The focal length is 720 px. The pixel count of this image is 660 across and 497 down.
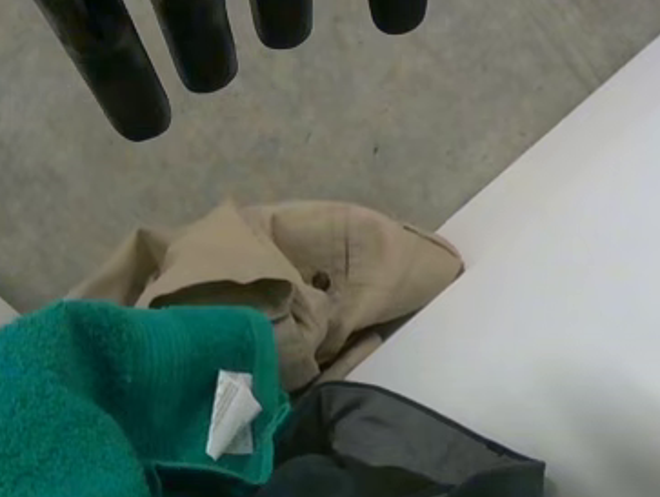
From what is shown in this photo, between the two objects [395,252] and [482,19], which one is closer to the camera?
[395,252]

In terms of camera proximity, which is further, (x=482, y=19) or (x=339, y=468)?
(x=482, y=19)

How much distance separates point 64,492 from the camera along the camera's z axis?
24.1cm

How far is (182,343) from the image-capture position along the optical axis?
37.4 centimetres

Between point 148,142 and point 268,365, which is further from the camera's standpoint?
point 148,142

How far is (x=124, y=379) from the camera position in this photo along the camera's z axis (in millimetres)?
345

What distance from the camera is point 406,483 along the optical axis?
23.0cm

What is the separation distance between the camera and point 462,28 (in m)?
0.68

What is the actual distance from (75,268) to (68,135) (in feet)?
0.41

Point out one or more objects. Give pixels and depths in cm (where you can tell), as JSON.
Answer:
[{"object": "tan garment", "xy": [290, 264]}, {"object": "green towel", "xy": [19, 474], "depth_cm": 24.6}]

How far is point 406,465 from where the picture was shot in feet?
1.12

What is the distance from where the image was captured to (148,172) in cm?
70.0

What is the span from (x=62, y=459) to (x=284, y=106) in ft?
1.58

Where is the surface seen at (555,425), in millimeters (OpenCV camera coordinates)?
(100, 79, 305)

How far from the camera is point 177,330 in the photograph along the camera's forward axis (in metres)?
0.38

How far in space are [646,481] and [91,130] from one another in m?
0.59

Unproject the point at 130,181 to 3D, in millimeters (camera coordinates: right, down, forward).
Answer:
(-185, -62, 701)

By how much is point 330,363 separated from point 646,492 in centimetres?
34.1
